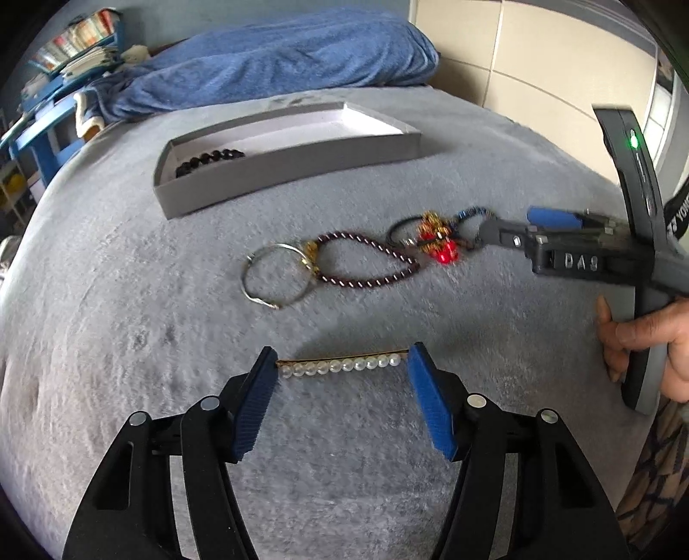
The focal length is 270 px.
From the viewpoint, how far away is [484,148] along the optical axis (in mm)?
366

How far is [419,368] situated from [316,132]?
1.180 feet

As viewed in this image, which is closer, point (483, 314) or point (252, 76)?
point (483, 314)

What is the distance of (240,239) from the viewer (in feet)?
0.611

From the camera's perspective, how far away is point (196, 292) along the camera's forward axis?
0.504ft

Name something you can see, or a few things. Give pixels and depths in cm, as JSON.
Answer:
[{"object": "white pearl hair clip", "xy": [339, 365], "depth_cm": 11.9}]

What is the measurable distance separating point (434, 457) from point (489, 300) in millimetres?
106

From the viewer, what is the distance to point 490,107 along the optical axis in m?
1.089

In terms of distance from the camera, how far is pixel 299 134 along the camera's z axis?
0.338 metres

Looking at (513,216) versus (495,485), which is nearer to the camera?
(495,485)

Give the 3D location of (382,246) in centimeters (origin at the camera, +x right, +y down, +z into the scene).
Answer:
(2.6, -2.6, 18.2)

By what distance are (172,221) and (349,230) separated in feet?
0.536

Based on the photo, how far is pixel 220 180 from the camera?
0.657ft

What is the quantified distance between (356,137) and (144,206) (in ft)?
0.787

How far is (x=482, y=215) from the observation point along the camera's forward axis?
22.5 centimetres

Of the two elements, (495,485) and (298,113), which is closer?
(495,485)

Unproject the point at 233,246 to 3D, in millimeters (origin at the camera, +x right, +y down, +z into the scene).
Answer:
(-81, -28, 182)

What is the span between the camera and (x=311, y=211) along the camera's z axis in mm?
209
